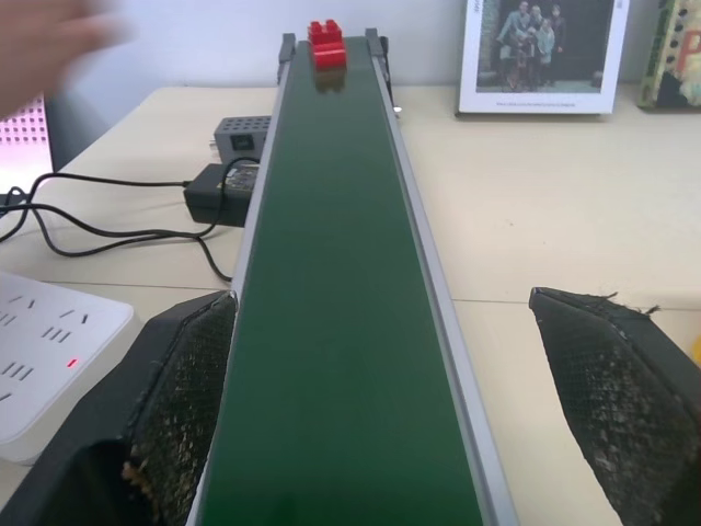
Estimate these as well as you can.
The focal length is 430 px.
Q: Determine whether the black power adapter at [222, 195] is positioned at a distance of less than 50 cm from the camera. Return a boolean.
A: True
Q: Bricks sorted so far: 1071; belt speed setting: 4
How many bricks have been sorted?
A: 1071 bricks
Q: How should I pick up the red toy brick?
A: Grip it gently by two opposite sides and lift it straight up.
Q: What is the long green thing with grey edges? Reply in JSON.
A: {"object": "conveyor belt"}
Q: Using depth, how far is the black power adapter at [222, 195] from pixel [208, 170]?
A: 4.5 cm.
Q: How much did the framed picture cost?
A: Can't tell from the photo.
